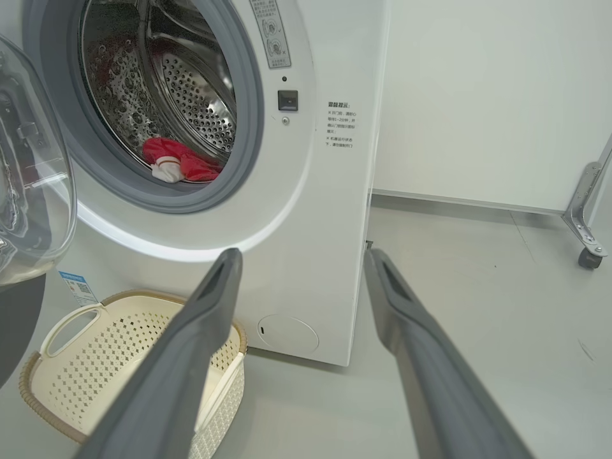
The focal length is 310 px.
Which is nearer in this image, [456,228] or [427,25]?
[427,25]

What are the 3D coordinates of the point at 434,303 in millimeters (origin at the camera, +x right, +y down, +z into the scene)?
(301, 175, 737)

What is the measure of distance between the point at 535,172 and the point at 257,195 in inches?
34.18

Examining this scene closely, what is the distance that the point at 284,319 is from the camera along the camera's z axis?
52.1 centimetres

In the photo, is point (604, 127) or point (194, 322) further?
point (604, 127)

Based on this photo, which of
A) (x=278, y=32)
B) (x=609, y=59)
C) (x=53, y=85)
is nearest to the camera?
(x=278, y=32)

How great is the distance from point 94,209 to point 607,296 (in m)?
1.124

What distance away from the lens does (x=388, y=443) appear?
1.550 feet

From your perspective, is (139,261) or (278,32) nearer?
(278,32)

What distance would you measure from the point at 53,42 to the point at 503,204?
1.111 m

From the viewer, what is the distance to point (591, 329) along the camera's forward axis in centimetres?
66.9

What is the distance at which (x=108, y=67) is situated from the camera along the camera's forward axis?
481 mm

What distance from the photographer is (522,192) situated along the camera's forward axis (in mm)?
944

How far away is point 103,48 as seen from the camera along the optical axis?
46.4cm

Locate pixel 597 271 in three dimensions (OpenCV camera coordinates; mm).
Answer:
(771, 111, 833)

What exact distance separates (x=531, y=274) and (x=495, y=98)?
46.4 centimetres

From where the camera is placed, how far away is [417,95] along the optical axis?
2.852 ft

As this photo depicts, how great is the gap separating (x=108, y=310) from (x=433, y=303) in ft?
2.252

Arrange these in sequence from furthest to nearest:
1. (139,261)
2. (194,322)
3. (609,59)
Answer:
(609,59) → (139,261) → (194,322)

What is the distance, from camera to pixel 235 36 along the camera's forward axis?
33.6cm

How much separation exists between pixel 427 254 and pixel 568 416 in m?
0.473

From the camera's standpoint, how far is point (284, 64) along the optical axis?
335 mm

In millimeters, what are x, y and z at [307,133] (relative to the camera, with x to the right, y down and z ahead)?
(0, -108, 360)
